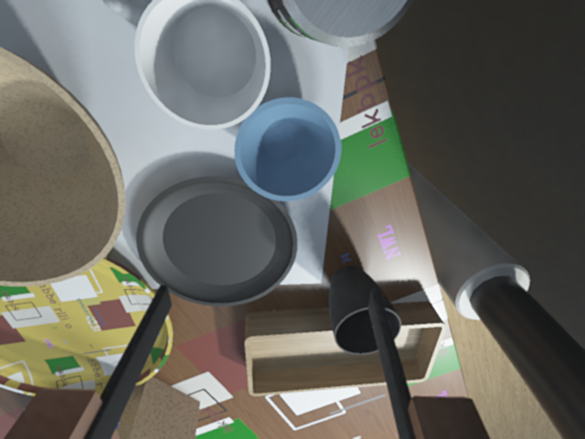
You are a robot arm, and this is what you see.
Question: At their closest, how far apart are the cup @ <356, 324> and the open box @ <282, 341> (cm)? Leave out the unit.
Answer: 1.2

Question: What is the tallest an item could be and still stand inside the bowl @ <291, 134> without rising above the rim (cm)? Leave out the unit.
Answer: 3.4

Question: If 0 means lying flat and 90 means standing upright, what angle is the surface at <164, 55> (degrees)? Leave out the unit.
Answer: 85

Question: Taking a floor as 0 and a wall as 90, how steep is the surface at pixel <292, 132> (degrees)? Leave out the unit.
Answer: 0

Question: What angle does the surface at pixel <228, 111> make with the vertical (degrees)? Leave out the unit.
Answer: 5

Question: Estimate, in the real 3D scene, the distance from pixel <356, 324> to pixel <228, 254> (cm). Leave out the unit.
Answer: 16.2

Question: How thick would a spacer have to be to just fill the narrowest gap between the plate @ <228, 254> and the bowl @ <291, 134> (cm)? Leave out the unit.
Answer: 1.5

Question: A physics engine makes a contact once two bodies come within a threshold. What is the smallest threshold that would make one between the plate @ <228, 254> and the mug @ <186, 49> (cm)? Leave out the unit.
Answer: 6.0

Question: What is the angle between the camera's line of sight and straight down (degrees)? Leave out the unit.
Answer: 31

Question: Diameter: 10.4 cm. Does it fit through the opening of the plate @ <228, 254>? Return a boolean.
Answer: True

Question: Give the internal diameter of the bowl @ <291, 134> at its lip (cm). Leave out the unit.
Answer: 7.5

